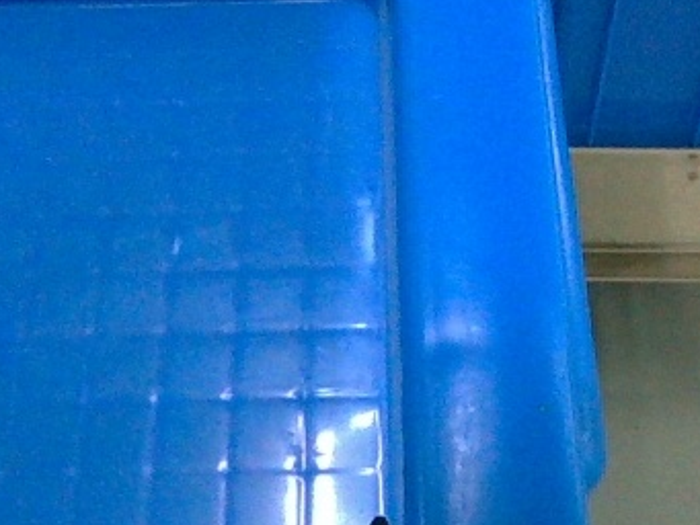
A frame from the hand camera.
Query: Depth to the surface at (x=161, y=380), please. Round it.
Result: About 24 centimetres.
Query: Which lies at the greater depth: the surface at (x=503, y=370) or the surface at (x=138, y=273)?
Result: The surface at (x=138, y=273).
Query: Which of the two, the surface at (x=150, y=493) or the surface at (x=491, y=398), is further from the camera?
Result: The surface at (x=150, y=493).
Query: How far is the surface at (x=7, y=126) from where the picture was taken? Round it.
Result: About 28 centimetres.
